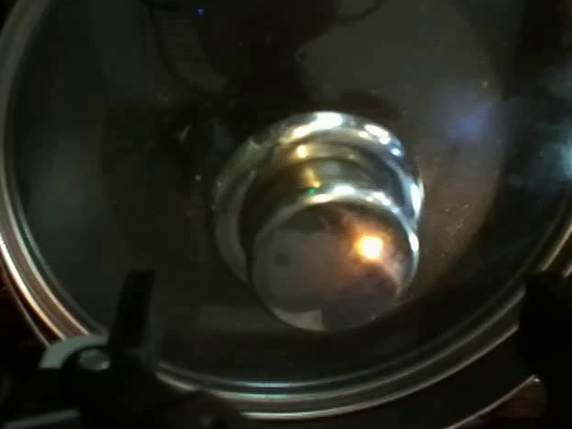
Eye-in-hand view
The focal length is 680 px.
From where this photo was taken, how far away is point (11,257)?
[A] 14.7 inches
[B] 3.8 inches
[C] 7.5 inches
C

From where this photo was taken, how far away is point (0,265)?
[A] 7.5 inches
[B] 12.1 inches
A

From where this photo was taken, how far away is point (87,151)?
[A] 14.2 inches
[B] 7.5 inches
B

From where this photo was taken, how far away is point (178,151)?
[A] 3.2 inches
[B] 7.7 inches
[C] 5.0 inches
B

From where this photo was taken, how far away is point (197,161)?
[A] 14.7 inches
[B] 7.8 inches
B

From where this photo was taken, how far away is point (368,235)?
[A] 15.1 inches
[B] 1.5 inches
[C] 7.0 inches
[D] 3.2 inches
C

